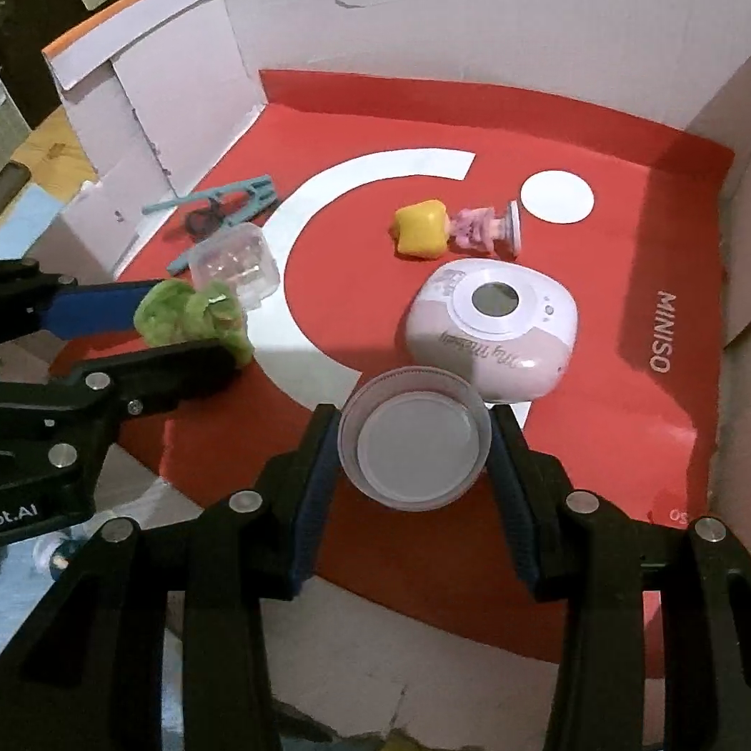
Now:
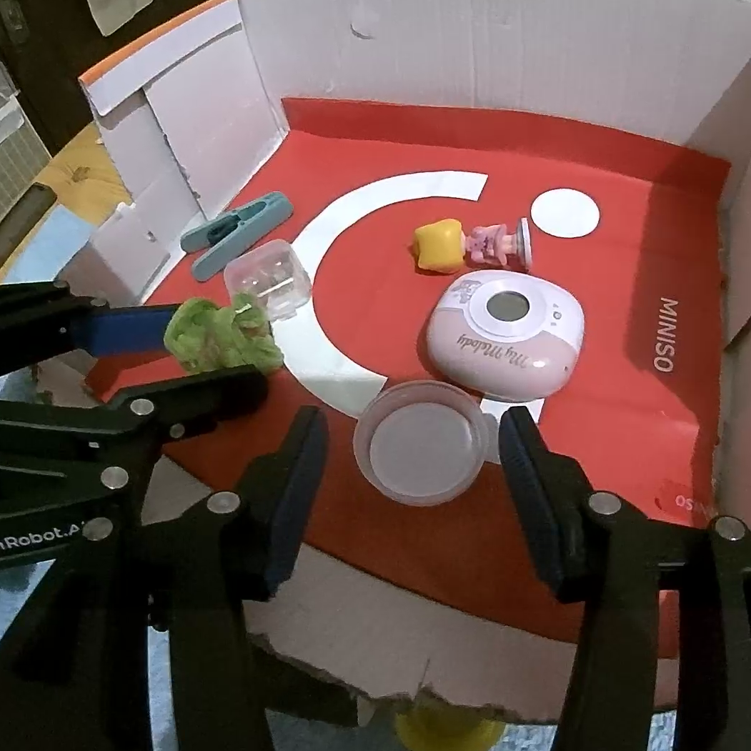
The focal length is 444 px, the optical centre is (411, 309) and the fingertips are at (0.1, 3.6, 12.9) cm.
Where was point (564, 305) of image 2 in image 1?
[556, 299]
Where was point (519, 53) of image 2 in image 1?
[512, 26]
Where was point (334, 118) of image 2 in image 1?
[314, 91]
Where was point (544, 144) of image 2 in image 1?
[535, 123]
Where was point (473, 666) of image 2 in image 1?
[453, 696]
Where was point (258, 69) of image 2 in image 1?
[236, 40]
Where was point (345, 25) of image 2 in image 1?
out of view
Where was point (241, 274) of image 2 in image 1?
[207, 257]
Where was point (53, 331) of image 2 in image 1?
[21, 311]
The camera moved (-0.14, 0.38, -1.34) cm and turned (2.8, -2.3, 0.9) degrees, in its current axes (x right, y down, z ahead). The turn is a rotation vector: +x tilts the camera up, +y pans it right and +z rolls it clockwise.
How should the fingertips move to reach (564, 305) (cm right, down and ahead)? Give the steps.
In image 1: (556, 299)
Lens distortion: small
Corrected for the turn = (556, 299) rotated by (-2.8, 2.3, -0.9) degrees = (576, 318)
Shift in y = 318 - 305 = 13 px
Pixels from centre = 318 - 309 = 9 px
Depth = (focal length · move down - pixels from centre · move ahead) / shift = (444 · 0.38 - 9 · (-1.34)) / 13 = (168.72 - (-12.06)) / 13 = 180.78 / 13 = 13.9 cm
Right of the camera ≈ 5.0 cm
Down from the camera ≈ -0.1 cm
From the fingertips = (right, down, depth) - fingertips = (5.0, -0.1, 13.9) - (0.1, 3.6, 12.9) = (4.9, -3.7, 1.0) cm
Is that point where the fingertips would close? no
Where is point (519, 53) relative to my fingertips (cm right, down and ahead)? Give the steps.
In image 1: (512, 26)
Lens distortion: too large to triangulate
Estimated depth ≈ 17.9 cm
Right of the camera ≈ 5.1 cm
Down from the camera ≈ -12.0 cm
From the fingertips = (right, down, depth) - fingertips = (5.1, -12.0, 17.9) - (0.1, 3.6, 12.9) = (5.0, -15.6, 5.0) cm
Is that point where the fingertips would close? no
